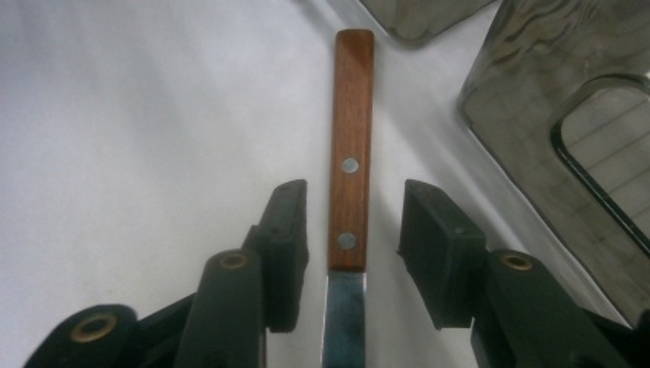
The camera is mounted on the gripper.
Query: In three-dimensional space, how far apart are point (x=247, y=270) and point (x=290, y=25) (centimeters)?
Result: About 12.8 centimetres.
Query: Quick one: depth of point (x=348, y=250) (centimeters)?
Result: About 11.2 centimetres.
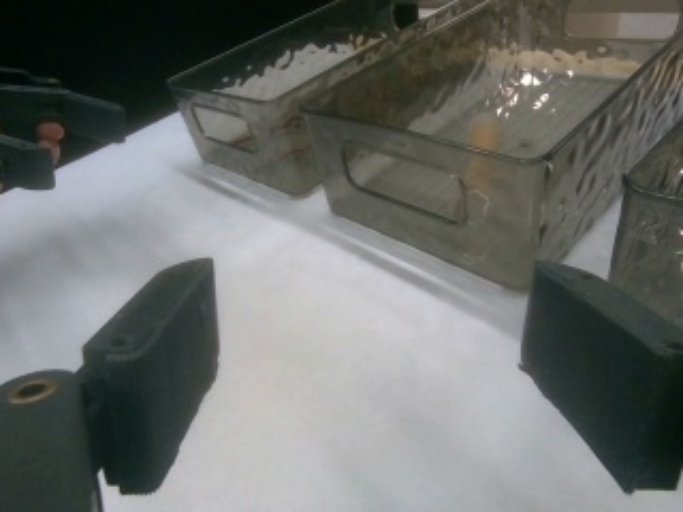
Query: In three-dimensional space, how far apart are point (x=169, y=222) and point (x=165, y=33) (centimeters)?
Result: About 40.3 centimetres.
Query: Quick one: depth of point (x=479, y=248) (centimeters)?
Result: About 23.2 centimetres.
